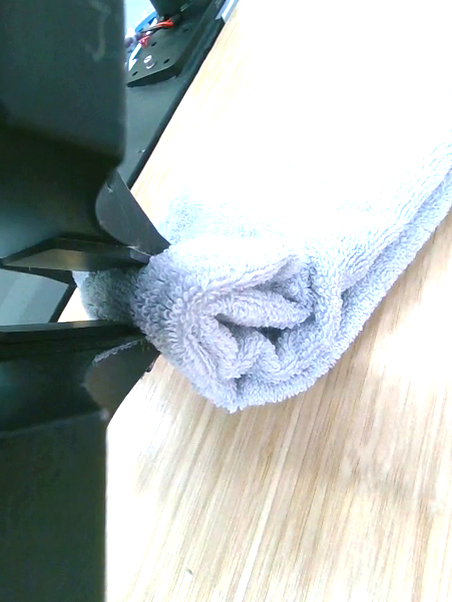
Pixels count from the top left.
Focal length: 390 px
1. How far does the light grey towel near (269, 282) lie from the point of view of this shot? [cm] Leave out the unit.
12.5
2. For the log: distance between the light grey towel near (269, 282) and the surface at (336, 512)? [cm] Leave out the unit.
7.1
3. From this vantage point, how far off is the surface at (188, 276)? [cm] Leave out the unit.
10.0
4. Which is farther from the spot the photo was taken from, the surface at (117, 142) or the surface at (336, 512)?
surface at (336, 512)
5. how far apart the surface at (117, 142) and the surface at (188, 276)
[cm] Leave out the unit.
6.6
